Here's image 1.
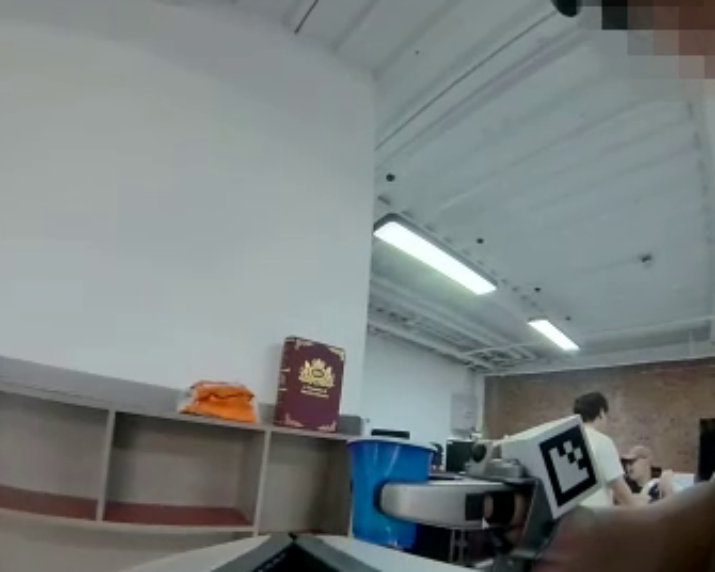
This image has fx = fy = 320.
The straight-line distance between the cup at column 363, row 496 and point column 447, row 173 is 2.256 m.
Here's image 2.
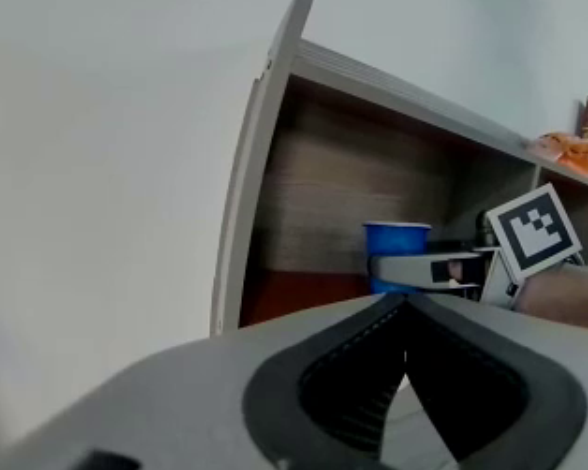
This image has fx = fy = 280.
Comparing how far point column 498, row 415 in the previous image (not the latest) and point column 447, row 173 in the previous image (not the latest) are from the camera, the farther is point column 498, row 415 in the previous image (not the latest).
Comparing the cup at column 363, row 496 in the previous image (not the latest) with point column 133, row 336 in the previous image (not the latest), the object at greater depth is point column 133, row 336 in the previous image (not the latest).
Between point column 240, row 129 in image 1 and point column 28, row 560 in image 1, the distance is 1.266 m.
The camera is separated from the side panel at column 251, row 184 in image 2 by 0.188 m.
